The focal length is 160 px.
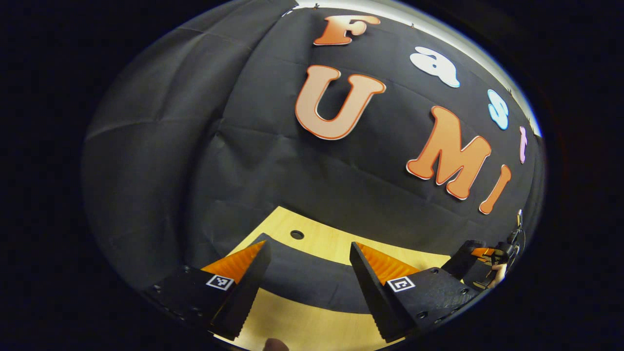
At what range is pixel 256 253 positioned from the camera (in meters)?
0.119

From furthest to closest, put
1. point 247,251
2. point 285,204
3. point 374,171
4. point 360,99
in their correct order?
point 285,204 → point 374,171 → point 360,99 → point 247,251

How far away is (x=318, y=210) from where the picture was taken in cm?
72.8

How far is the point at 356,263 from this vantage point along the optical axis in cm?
12.3

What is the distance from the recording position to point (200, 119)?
0.484 m

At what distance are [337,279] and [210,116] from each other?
0.864 metres

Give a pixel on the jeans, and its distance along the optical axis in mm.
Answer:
(312, 285), 360 mm

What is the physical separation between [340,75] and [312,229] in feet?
2.432

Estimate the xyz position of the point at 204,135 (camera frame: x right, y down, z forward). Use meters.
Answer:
(-0.468, -0.219, 0.543)

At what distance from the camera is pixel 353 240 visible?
668mm

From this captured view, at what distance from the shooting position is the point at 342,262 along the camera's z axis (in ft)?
1.637

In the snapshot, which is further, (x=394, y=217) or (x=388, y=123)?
(x=394, y=217)

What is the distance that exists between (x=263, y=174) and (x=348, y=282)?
25.00 inches

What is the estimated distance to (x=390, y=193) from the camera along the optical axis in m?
0.568

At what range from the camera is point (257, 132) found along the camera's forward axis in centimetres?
63.3

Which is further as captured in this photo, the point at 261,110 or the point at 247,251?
the point at 261,110

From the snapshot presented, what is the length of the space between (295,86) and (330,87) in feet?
0.506

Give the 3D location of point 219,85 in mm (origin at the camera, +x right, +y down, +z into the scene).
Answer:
(-399, -461, 470)
